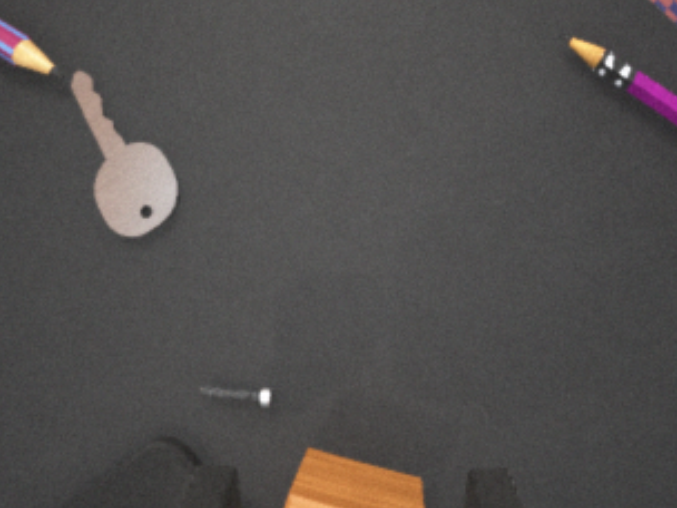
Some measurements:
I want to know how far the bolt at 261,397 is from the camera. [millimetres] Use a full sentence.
The range from the camera to the bolt at 261,397 is 153 millimetres.

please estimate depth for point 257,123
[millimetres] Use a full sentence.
The distance between the lens and point 257,123 is 157 millimetres.

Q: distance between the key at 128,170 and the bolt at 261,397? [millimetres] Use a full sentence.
Measured point to point, the key at 128,170 and the bolt at 261,397 are 77 millimetres apart.

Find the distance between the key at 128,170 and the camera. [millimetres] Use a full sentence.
The key at 128,170 sits 158 millimetres from the camera.

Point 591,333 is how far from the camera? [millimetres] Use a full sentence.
The camera is separated from point 591,333 by 149 millimetres.

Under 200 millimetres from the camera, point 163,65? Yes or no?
Yes.

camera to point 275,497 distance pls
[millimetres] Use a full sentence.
Seen from the camera, point 275,497 lies at a depth of 160 millimetres.

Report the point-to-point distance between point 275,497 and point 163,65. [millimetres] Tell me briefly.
Straight-line distance, point 275,497 to point 163,65: 136 millimetres.

